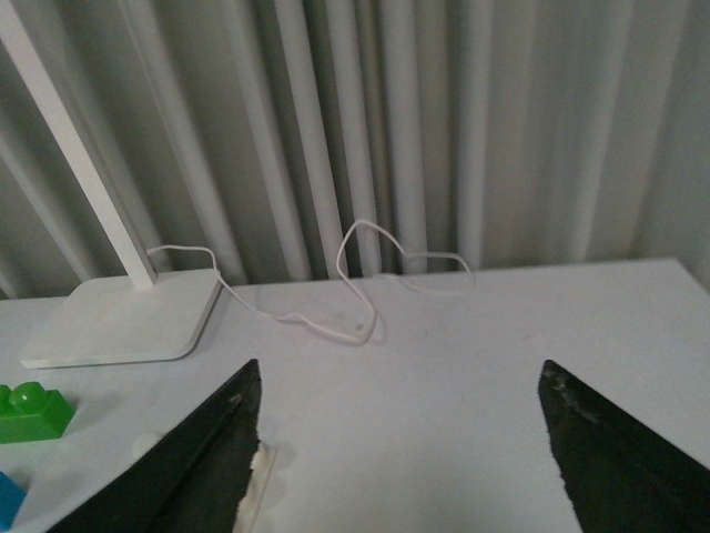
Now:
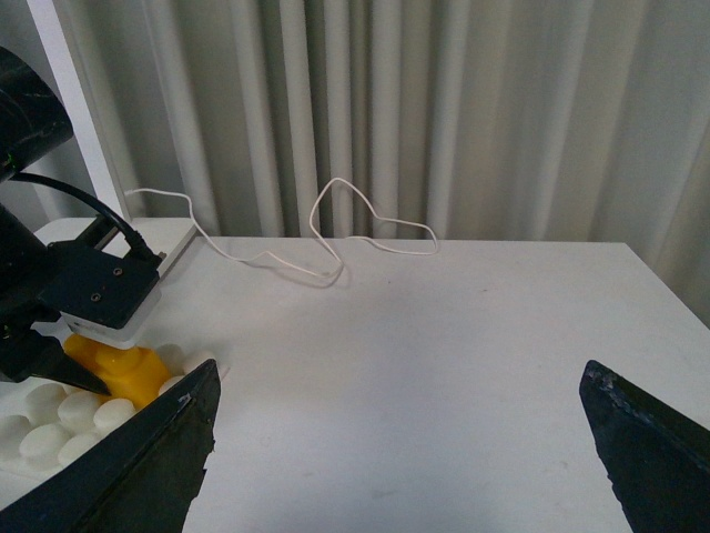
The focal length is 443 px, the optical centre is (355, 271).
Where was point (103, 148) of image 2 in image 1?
[121, 215]
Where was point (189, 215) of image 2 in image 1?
[212, 267]
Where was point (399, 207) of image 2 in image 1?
[428, 237]
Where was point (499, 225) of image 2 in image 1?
[535, 245]
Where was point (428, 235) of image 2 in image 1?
[461, 267]
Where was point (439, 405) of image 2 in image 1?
[495, 491]
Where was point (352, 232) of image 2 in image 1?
[381, 269]
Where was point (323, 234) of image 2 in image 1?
[351, 275]
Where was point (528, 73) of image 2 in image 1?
[559, 90]
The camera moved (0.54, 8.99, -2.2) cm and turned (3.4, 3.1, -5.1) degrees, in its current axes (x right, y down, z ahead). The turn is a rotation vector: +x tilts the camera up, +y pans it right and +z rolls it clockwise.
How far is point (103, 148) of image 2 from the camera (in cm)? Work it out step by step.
Match in image 1: (121, 215)
Lens distortion: small
With the camera's turn undone = (121, 215) rotated by (-3.4, -3.1, 5.1) degrees = (96, 218)
Disparity in y = 218 - 148 = 70 px
Pixels from centre = 218 - 271 = -53 px
Depth = (focal length * move down - pixels from centre * move ahead) / disparity = (443 * 8.99 - (-53) * (-2.2)) / 70 = (3982.57 - 116.6) / 70 = 3865.97 / 70 = 55.2 cm
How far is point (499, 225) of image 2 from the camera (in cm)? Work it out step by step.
Match in image 1: (535, 245)
Lens distortion: small
With the camera's turn undone = (535, 245) rotated by (-3.4, -3.1, 5.1) degrees = (508, 286)
Disparity in y = 286 - 225 = 61 px
Pixels from centre = 286 - 271 = 15 px
Depth = (focal length * move down - pixels from centre * move ahead) / disparity = (443 * 8.99 - 15 * (-2.2)) / 61 = (3982.57 - (-33)) / 61 = 4015.57 / 61 = 65.8 cm
